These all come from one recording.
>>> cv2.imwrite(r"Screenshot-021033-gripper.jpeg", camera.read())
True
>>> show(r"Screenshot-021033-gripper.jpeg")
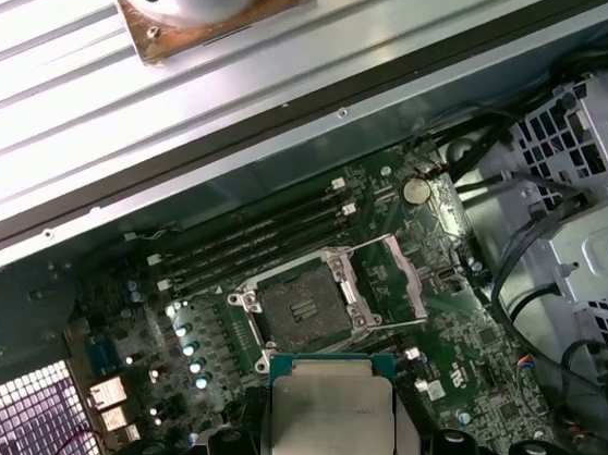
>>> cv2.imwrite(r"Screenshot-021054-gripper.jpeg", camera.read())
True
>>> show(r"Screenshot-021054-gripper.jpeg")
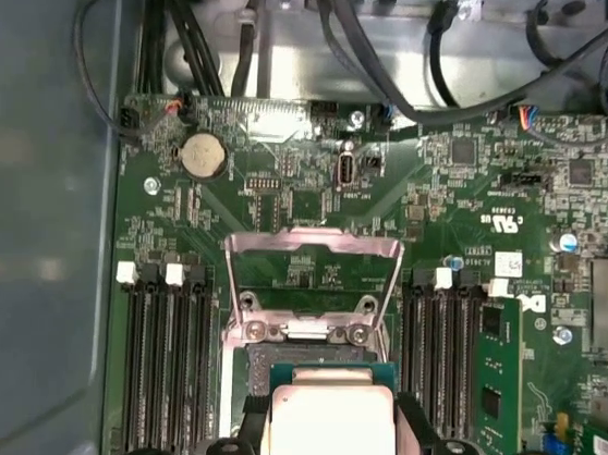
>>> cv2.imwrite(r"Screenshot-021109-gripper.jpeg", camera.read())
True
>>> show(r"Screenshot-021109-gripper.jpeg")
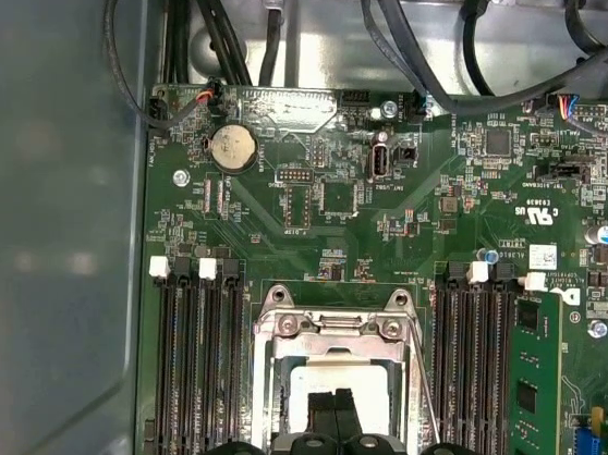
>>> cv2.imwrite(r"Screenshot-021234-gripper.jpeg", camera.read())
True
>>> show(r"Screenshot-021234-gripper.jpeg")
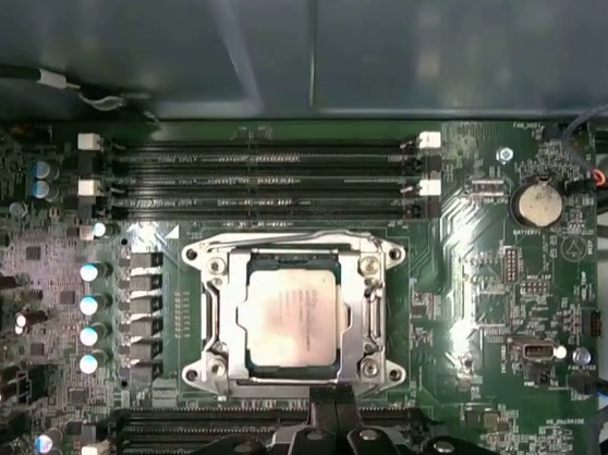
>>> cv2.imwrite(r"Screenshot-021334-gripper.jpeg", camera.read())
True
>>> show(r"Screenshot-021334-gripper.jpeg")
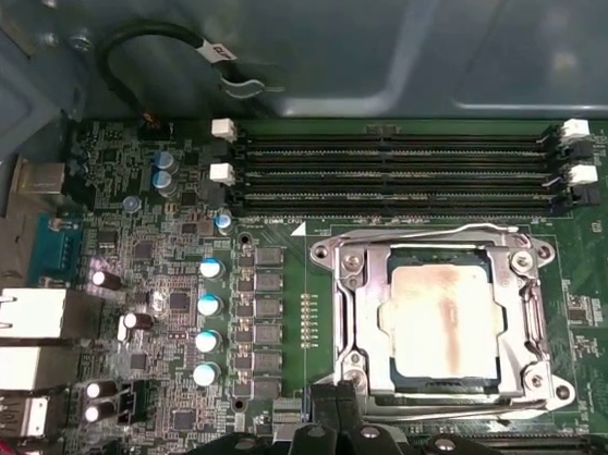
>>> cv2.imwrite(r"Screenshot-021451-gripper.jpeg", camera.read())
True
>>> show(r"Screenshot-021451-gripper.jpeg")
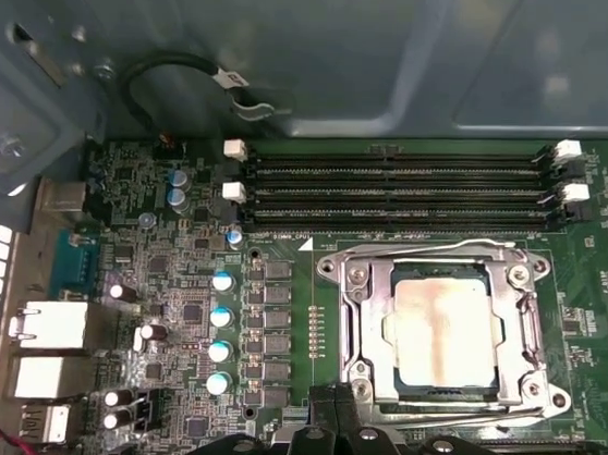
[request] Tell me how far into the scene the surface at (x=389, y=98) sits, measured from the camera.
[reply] 7.3 in
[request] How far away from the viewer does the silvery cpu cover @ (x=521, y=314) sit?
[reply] 7.0 in
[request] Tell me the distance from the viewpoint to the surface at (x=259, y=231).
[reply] 7.6 in
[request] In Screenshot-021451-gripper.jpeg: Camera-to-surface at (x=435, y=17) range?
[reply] 5.4 in
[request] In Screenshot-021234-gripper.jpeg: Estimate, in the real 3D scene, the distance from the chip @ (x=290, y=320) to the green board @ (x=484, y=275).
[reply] 3.6 in
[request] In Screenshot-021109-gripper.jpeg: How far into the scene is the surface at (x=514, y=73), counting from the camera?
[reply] 8.5 in
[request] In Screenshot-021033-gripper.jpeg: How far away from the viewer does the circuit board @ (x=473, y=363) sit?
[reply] 12.8 in
